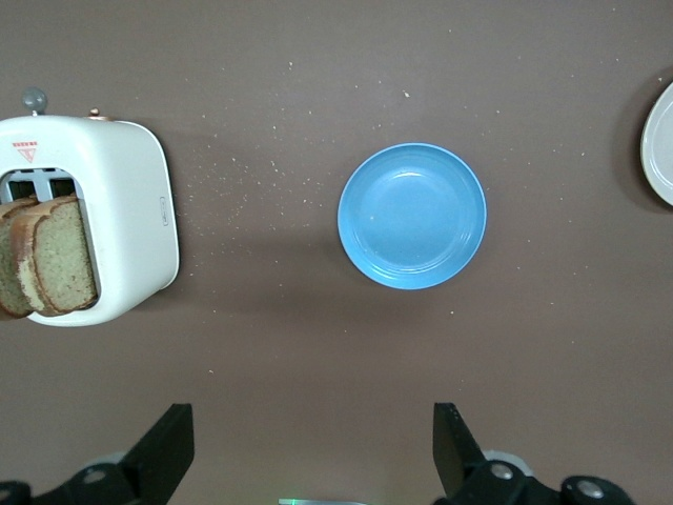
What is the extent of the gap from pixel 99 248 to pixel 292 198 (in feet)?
0.807

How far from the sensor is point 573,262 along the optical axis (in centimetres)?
58.2

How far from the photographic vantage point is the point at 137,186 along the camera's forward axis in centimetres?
46.4

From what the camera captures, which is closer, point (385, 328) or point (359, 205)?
point (359, 205)

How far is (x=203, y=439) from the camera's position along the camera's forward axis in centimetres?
66.2

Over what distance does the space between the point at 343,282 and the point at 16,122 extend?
41.3cm

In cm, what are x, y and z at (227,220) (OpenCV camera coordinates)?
(-15.8, -5.2, 57.4)

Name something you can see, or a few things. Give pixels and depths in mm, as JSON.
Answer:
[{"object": "white toaster", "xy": [122, 227], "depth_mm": 432}, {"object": "blue plate", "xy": [411, 216], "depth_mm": 561}]

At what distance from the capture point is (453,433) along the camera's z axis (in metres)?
0.124

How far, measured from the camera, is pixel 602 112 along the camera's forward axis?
0.532m

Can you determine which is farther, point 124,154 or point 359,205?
point 359,205

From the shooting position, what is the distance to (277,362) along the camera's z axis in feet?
2.057

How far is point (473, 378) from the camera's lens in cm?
62.9

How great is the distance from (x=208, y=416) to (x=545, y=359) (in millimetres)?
535

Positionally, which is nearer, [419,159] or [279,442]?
[419,159]

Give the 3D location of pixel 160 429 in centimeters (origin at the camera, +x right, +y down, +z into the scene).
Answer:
(-5.7, 5.4, 12.8)

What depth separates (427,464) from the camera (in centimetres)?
66.7

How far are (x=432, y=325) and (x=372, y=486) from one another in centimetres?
30.3
